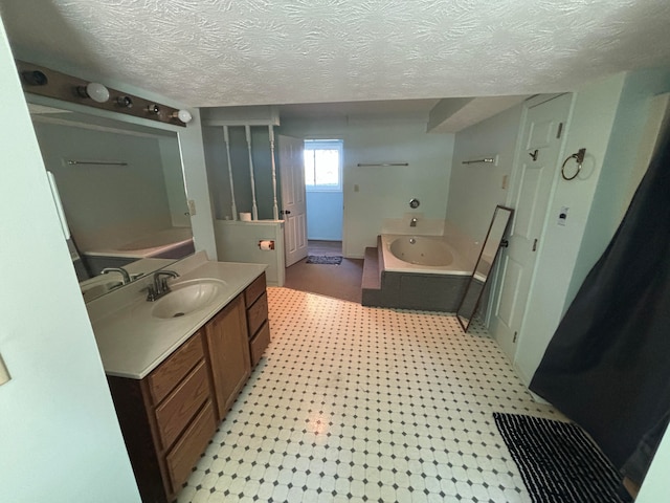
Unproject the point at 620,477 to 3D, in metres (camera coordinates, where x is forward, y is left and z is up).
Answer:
(1.29, -1.39, -1.10)

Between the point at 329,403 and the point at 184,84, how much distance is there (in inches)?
82.3

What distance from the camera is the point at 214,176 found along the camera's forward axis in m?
3.38

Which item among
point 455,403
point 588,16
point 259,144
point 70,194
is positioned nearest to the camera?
point 588,16

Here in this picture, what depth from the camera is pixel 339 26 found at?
87 centimetres

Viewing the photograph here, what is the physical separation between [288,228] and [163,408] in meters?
3.09

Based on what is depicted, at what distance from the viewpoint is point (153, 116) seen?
1589 mm

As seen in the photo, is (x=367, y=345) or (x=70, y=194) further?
(x=367, y=345)

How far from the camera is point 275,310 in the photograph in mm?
2895

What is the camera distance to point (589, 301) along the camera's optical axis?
1392mm

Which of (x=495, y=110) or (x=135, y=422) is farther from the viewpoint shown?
(x=495, y=110)

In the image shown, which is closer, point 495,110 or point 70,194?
point 70,194

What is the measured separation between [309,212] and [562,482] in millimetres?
5111

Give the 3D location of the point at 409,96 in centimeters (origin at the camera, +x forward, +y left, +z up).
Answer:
(162, -46, 95)

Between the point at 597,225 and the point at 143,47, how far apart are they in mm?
2276

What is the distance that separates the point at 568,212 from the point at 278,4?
1800 mm

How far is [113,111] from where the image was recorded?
1374 millimetres

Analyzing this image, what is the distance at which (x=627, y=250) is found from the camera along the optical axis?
126 centimetres

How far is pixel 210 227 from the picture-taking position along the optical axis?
2184 mm

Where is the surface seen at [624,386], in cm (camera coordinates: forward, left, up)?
(128, -140, -65)

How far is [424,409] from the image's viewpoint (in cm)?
171

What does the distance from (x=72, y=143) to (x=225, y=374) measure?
1.39 m

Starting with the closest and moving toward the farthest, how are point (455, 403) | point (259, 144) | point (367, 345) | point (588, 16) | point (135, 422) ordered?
point (588, 16) < point (135, 422) < point (455, 403) < point (367, 345) < point (259, 144)
